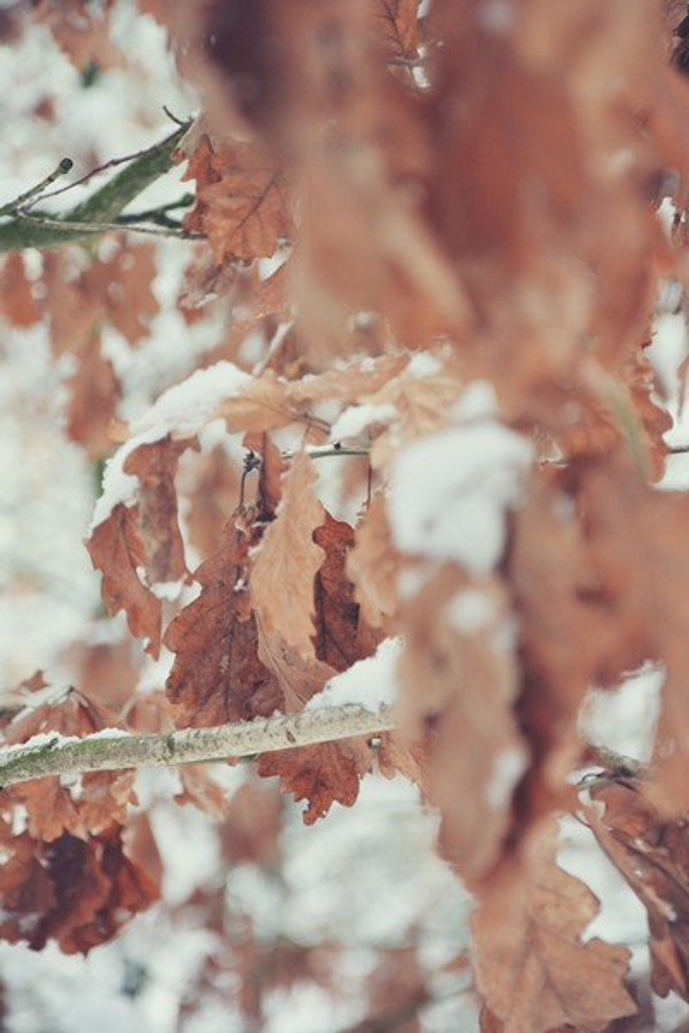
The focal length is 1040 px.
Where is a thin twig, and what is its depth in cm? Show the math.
Position in the image: (107, 226)
Opposite edges: (16, 217), (204, 236)
Span in the image = sqrt((204 - 16)^2 + (236 - 217)^2) = 189 px
Actual span: about 9.4 cm
Distance from the camera = focal length * actual span / span in the image = 1040 * 9.4 / 189 = 51.7 cm
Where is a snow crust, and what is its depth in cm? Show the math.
Position in the image: (164, 422)
Opposite edges: (88, 536), (229, 362)
Span in the image = sqrt((229 - 88)^2 + (536 - 362)^2) = 224 px
Actual span: about 7.2 cm
Distance from the camera = focal length * actual span / span in the image = 1040 * 7.2 / 224 = 33.4 cm
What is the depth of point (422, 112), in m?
0.191
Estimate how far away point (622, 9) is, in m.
0.191
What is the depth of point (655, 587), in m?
0.223
